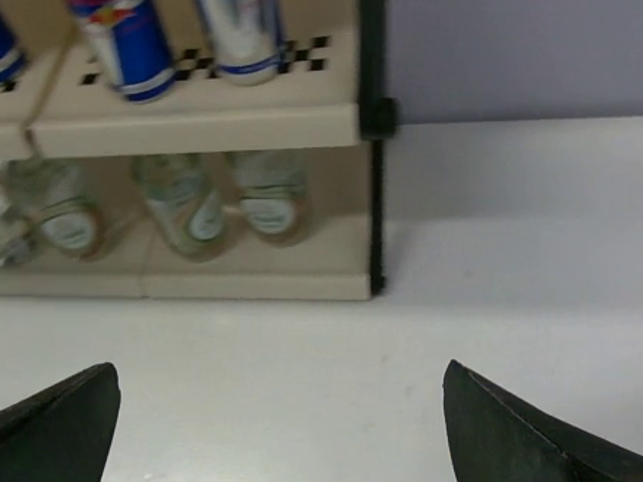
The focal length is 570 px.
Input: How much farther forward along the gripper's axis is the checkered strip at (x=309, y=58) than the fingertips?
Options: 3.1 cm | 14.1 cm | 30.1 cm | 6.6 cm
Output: 30.1 cm
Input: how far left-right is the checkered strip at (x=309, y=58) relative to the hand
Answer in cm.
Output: 1.1 cm to the right
